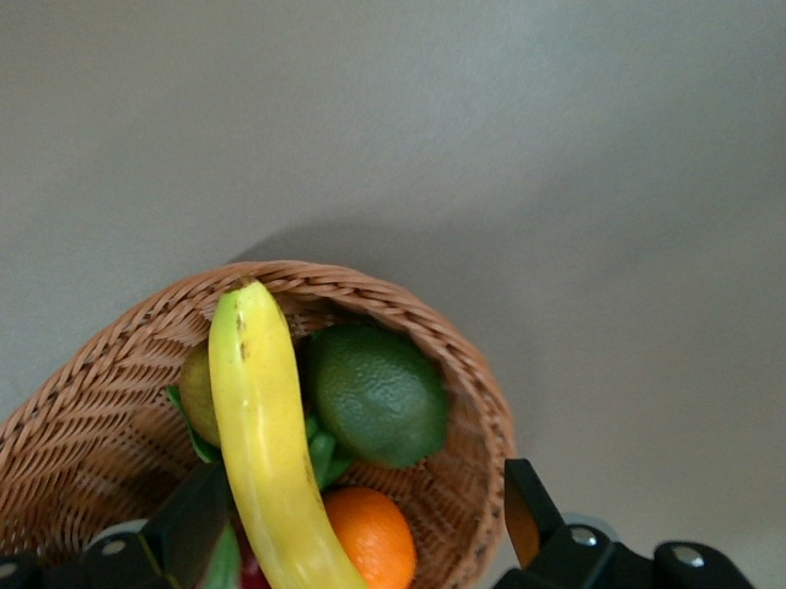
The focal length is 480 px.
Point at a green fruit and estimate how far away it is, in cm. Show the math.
Position in the image: (372, 385)
Endpoints: (340, 325), (416, 462)
Size in the image = √((416 - 340)² + (462 - 325)²) = 157 px
True size ≈ 8.0 cm
Depth = focal length × true size / size in the image = 480 × 8.0 / 157 = 24.5 cm
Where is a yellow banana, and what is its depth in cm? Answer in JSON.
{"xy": [299, 551], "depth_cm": 21.0}
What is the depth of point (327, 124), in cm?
27.9
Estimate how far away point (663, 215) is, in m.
0.307
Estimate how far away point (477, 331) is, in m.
0.311
